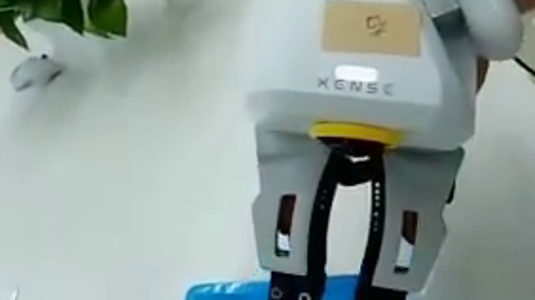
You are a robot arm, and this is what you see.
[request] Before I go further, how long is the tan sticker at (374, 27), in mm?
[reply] 24mm
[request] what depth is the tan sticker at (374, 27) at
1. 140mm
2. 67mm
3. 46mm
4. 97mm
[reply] 4
